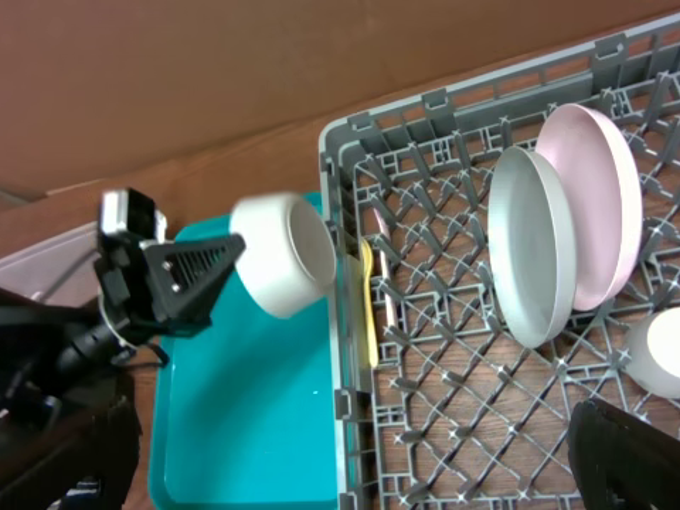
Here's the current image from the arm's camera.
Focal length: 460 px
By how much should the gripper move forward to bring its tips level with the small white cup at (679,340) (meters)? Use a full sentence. The axial distance from the jaws to the small white cup at (679,340) is 0.227 m.
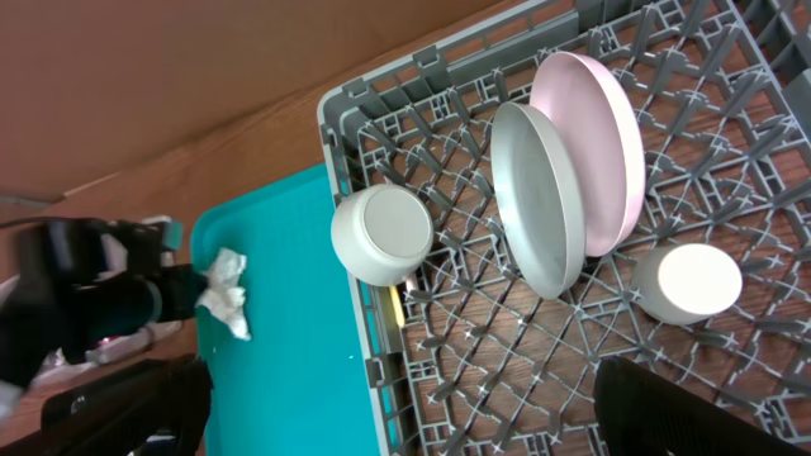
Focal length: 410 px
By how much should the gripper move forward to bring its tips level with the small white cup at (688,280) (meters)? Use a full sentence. The axial distance from the jaws to the small white cup at (688,280) is 0.209 m.
